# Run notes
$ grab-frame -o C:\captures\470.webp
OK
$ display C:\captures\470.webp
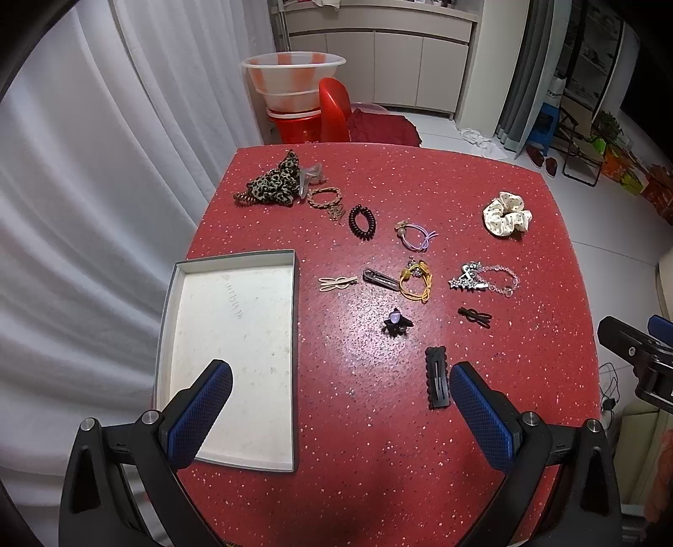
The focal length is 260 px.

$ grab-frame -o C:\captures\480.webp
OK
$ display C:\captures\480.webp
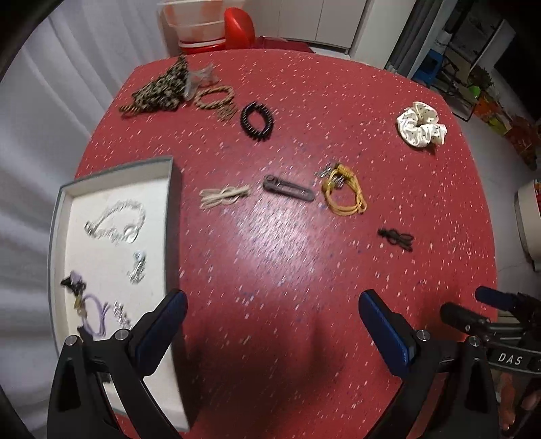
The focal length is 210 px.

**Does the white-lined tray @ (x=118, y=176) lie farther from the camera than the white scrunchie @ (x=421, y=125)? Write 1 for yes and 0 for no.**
0

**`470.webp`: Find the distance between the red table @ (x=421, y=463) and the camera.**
Around 258 millimeters.

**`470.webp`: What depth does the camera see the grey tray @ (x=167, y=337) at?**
Around 324 millimeters.

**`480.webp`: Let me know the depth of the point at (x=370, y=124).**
Around 258 millimeters.

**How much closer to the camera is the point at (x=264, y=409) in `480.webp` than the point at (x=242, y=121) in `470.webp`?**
701 millimeters.

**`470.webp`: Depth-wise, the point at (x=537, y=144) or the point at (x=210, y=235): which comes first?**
The point at (x=210, y=235).

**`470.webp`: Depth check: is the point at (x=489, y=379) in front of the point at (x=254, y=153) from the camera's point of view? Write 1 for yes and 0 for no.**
1

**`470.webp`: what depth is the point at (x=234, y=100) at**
Around 758 millimeters.

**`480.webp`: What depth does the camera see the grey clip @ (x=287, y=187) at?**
Around 221 millimeters.

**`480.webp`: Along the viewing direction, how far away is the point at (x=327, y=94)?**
Around 269 millimeters.

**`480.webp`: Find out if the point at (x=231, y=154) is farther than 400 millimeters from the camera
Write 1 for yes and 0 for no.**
0

